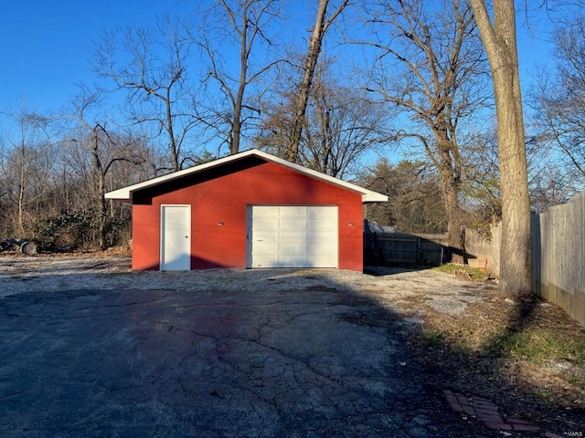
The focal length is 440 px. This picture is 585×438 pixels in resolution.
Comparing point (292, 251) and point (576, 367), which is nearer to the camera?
point (576, 367)

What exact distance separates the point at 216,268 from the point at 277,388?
979 cm

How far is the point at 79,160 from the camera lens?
1188 inches

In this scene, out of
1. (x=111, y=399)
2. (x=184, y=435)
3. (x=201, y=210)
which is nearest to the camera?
(x=184, y=435)

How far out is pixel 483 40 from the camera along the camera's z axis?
9078 mm

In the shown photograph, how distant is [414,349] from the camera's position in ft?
17.7

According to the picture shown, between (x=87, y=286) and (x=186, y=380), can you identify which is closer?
(x=186, y=380)

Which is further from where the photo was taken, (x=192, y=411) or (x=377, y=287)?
(x=377, y=287)

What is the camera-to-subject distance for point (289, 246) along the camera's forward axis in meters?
13.9

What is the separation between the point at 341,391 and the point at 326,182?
10.3 meters

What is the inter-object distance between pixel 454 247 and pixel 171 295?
593 inches

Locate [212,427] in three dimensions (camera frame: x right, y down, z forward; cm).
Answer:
(-60, 158, 330)

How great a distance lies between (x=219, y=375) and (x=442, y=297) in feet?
19.3

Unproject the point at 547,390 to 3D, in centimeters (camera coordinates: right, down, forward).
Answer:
(240, 161, 411)

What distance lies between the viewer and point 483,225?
18.4m

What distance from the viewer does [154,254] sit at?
13523 mm

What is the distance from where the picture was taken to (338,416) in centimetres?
350

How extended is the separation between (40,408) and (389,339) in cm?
403

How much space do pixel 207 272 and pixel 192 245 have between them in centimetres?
121

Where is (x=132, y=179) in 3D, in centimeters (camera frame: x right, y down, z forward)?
(-1118, -279, 3058)

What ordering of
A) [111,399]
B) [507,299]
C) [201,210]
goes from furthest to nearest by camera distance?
[201,210], [507,299], [111,399]

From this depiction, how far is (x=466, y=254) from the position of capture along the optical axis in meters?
21.3

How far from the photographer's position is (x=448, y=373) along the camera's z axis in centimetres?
459
